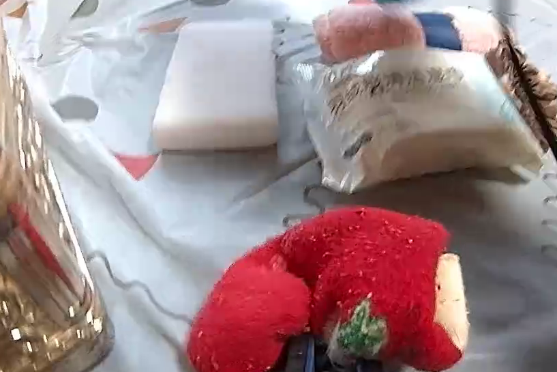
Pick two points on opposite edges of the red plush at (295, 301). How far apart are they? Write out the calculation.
True span: about 7.7 cm
Edges: (198, 313), (463, 281)
Span in the image = sqrt((463 - 198)^2 + (313 - 281)^2) = 267 px
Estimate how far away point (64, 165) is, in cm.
16.8
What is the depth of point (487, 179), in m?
0.202
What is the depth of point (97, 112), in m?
0.197
